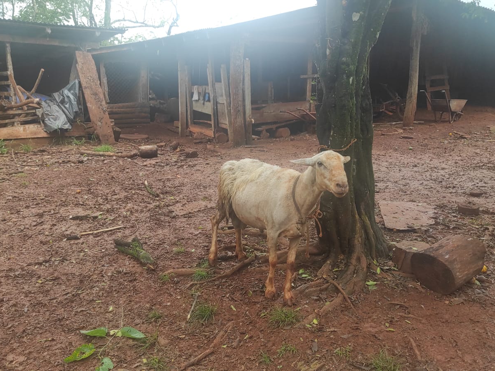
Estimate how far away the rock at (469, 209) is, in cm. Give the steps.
Opposite edges: (457, 208), (479, 208)
Real size ≈ 33.3 cm
Size in the image = 479 - 457 = 22 px
Focal length ≈ 390 px
Depth = focal length · real size / size in the image = 390 · 33.3 / 22 = 590.3 cm
